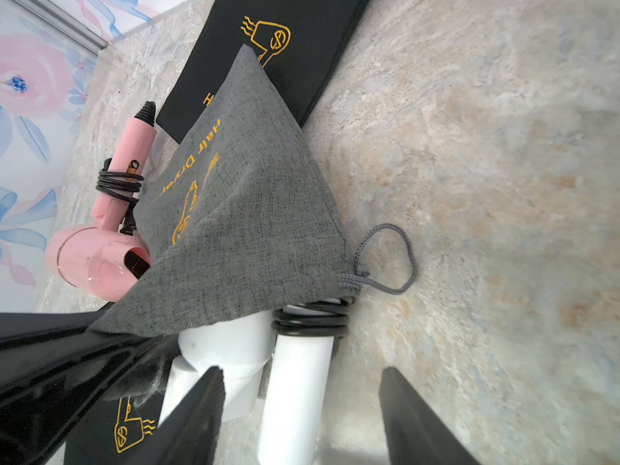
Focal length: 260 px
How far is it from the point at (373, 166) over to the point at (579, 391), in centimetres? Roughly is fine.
Around 15 centimetres.
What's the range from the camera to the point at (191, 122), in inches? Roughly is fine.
Estimated at 11 inches.
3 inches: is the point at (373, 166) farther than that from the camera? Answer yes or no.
yes
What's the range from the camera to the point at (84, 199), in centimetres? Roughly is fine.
45 centimetres.
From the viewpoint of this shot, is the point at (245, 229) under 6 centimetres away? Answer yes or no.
no
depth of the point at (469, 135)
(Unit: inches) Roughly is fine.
Roughly 6 inches from the viewpoint.
